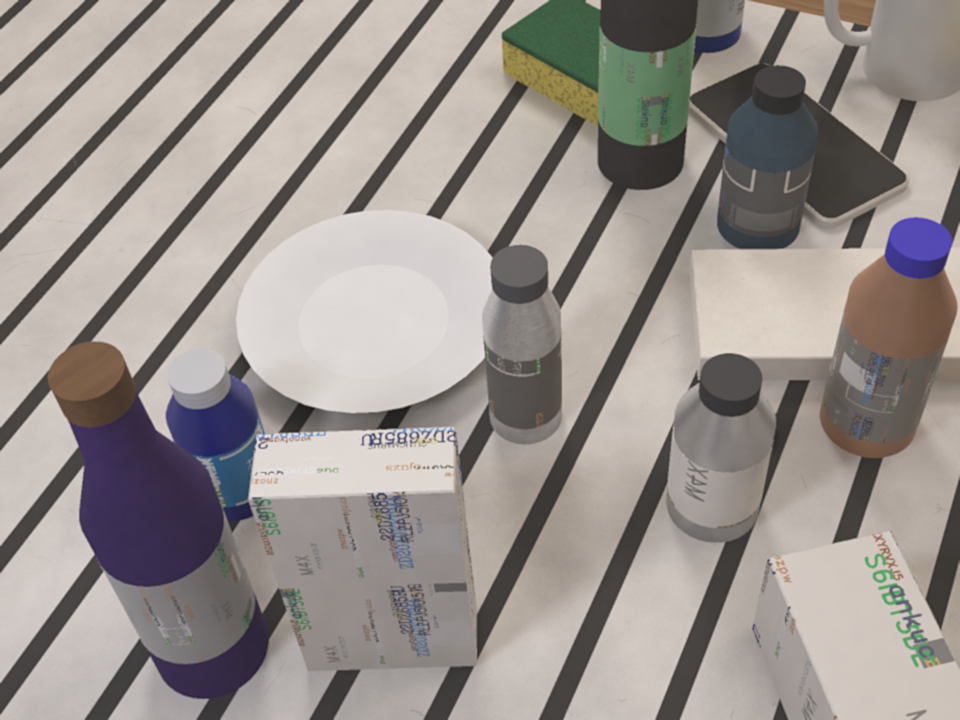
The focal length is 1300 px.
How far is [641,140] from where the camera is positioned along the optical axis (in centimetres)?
85.4

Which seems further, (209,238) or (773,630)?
(209,238)

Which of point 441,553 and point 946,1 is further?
point 946,1

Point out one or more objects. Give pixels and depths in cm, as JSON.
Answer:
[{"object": "bottle", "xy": [159, 531], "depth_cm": 55.7}]

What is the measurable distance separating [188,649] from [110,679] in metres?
0.079

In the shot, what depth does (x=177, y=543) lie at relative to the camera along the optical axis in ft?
1.851

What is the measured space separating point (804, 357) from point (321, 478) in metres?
0.334

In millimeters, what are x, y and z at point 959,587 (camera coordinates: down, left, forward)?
(119, -252, 685)

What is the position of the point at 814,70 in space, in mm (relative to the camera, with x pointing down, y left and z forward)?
(-213, -246, 959)

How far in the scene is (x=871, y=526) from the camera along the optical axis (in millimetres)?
711

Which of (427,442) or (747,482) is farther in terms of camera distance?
(747,482)

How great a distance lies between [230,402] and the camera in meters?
0.678

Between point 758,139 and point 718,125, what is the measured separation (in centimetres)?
13.6

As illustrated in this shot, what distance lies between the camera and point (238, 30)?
3.374 feet

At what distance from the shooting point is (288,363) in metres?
0.793

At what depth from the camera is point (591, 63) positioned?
92.0 cm

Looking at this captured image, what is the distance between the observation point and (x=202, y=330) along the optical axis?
2.721ft

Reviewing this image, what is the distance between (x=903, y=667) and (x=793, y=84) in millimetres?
353
